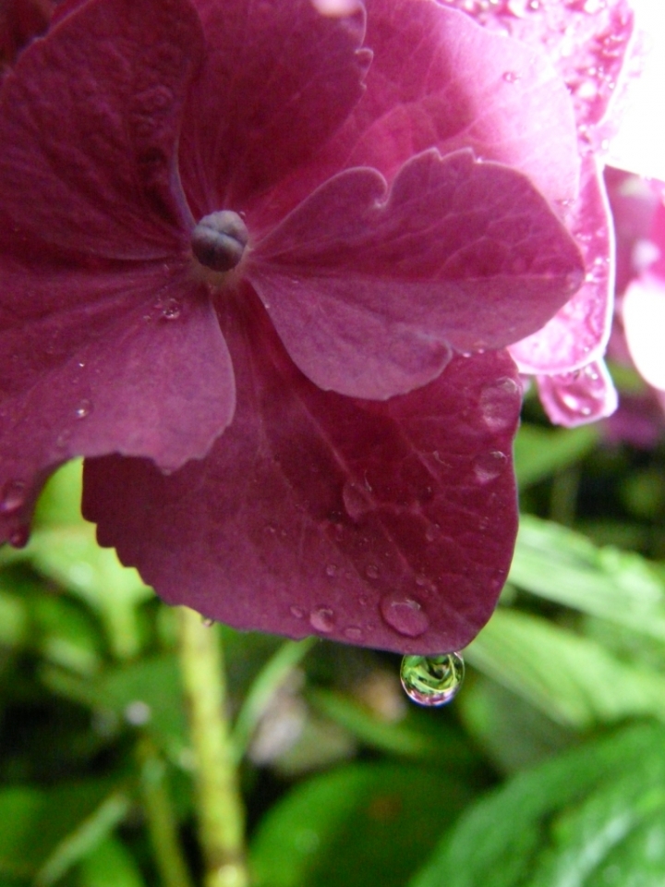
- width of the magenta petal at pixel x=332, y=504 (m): 0.025
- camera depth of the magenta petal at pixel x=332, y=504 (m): 0.073
